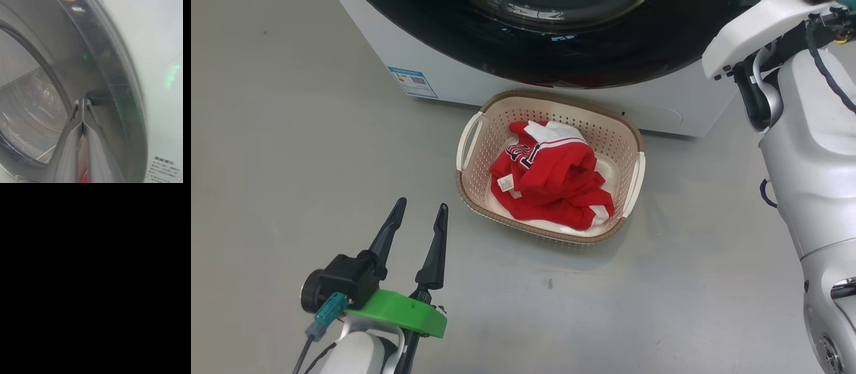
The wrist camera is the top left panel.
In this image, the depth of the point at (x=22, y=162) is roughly 0.28 m.
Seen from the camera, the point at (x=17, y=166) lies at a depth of 0.28 m.
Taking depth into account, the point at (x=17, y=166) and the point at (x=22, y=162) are 0.02 m apart.
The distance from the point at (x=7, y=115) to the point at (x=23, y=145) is 0.09 m.
